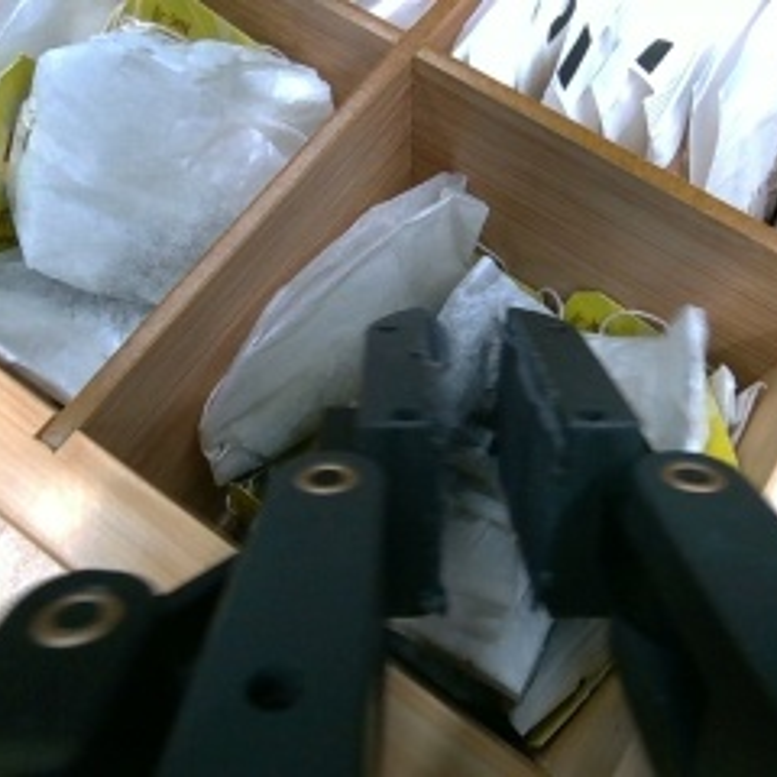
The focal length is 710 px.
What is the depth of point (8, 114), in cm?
10.4
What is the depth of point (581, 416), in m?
0.07
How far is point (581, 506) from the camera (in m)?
0.07
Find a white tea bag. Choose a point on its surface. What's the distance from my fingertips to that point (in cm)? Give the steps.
Where the fingertips would meet: at (448, 358), depth ~ 10.8 cm
White tea bag: at (390, 267), depth ~ 10.7 cm
Forward = object depth - fingertip depth = 10.7 - 10.8 = -0.1 cm
Right of the fingertips ~ -0.9 cm
Down from the fingertips ~ -1.4 cm
Straight-line distance = sqrt(forward**2 + right**2 + down**2) = sqrt((-0.1)**2 + (-0.9)**2 + (-1.4)**2) = 1.7 cm
